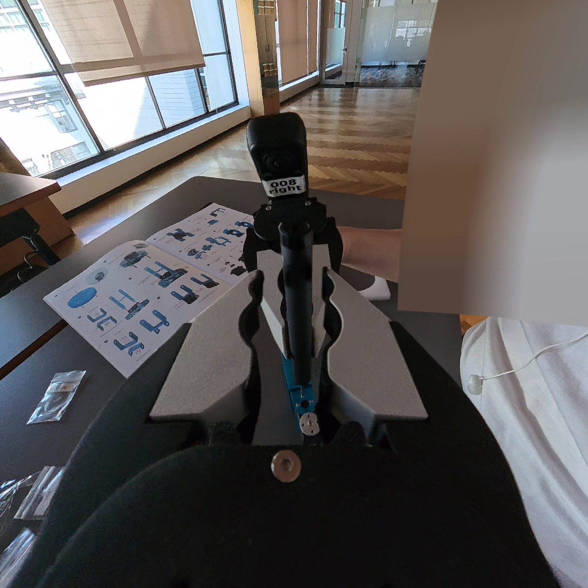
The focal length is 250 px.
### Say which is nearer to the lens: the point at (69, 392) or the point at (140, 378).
the point at (140, 378)

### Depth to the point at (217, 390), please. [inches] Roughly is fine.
3 in

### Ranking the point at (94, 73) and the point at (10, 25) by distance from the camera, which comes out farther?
the point at (94, 73)

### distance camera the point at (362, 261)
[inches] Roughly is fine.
14 in

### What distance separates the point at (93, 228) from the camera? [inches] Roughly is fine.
102 in

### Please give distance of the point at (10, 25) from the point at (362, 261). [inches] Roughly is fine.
164 in

